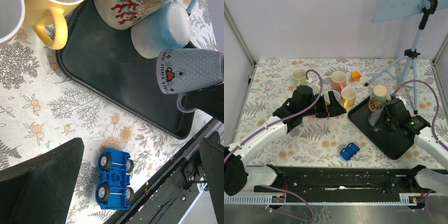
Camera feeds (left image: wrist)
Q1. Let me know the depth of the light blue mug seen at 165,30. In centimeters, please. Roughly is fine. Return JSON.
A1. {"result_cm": 33}

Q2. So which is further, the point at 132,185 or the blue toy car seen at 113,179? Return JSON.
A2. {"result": "point at 132,185"}

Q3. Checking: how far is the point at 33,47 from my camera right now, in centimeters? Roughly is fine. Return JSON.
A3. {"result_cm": 30}

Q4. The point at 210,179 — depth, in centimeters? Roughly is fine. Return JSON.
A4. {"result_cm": 12}

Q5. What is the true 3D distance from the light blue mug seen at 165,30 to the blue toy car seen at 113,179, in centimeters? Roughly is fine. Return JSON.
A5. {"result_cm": 26}

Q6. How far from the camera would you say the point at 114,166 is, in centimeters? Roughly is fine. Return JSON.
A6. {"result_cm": 34}

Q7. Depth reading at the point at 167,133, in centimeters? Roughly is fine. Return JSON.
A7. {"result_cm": 42}

